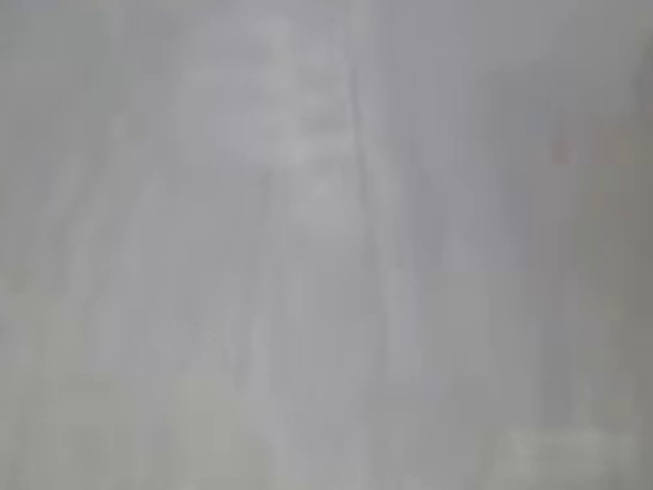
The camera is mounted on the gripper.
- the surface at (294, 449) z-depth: 29 cm.
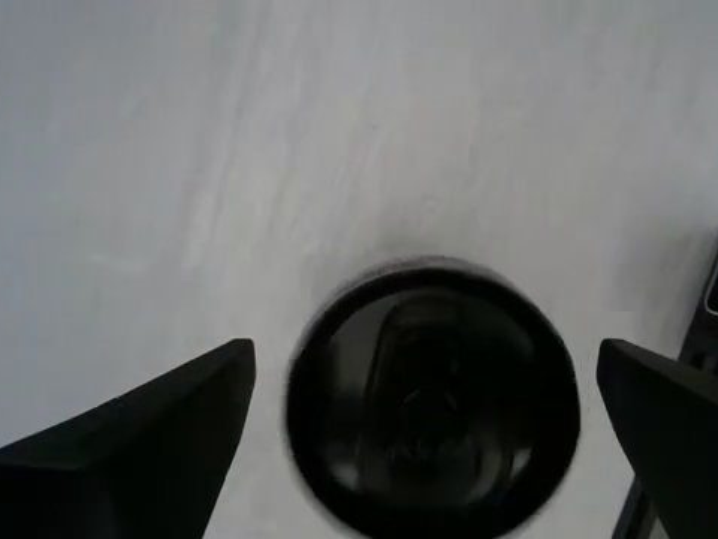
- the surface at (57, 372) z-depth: 26 cm.
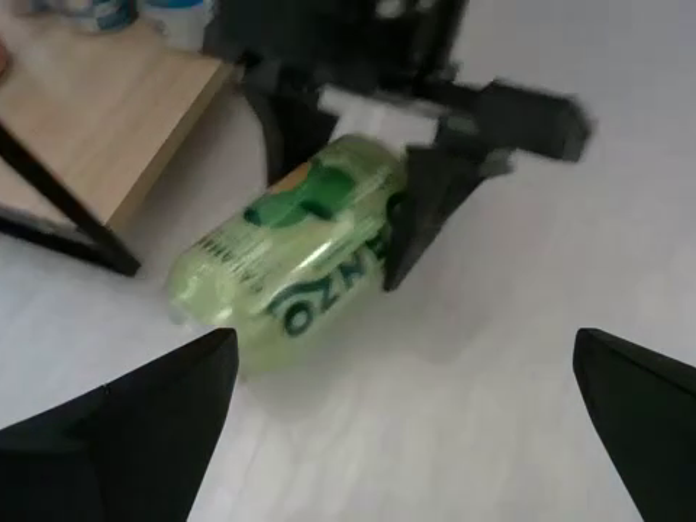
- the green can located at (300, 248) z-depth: 19 cm.
